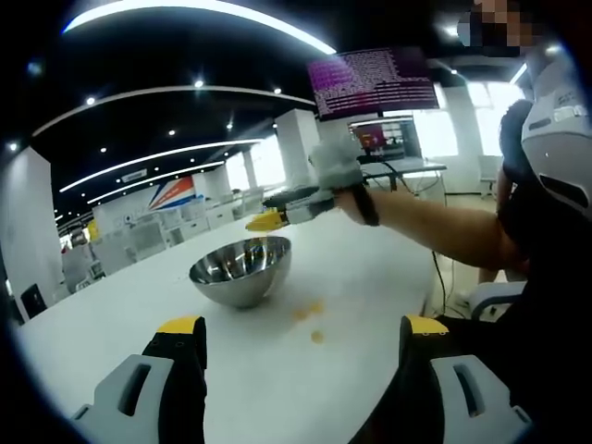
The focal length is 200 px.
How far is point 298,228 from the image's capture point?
2.795 feet

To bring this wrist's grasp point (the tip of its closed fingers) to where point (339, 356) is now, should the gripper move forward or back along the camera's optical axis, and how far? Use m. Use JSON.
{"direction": "forward", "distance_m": 0.078}

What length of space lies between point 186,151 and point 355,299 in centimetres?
629.4

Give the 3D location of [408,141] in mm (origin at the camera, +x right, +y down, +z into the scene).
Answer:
(525, -427, 814)

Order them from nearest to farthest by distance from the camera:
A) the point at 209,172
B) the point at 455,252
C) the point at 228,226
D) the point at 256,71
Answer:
the point at 455,252 < the point at 228,226 < the point at 256,71 < the point at 209,172

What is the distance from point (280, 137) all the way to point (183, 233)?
3.531 metres

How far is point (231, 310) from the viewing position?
1.124 ft

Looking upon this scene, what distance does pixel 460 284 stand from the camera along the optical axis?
1145 millimetres

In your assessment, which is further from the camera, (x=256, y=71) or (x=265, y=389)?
(x=256, y=71)

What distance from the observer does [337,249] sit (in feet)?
1.753

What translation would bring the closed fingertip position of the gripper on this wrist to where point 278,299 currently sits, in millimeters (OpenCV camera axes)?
(-44, 87, 235)

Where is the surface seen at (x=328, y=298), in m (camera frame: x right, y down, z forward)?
(0.045, 0.125, 0.331)

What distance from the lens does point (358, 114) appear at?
0.814 m

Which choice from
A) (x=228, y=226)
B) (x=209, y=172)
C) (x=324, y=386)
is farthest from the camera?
(x=209, y=172)

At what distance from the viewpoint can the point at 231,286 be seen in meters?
0.274

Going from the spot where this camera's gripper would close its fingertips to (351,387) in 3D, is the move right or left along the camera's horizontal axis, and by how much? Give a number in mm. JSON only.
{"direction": "right", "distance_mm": 53}

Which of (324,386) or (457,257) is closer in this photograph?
(324,386)

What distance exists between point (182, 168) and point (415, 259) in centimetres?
705.3

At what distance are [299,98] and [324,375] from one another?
15.639 feet

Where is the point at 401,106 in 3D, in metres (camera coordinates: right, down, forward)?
(0.466, -0.570, 0.714)

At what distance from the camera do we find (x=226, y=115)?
3653 millimetres

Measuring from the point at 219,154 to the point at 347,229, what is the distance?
5968mm

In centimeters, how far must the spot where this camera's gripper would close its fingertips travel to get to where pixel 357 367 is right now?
13.9

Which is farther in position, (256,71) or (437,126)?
(437,126)

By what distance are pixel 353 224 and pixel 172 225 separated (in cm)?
232.7

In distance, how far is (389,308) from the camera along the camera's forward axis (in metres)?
0.263

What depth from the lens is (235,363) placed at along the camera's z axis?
0.209 metres
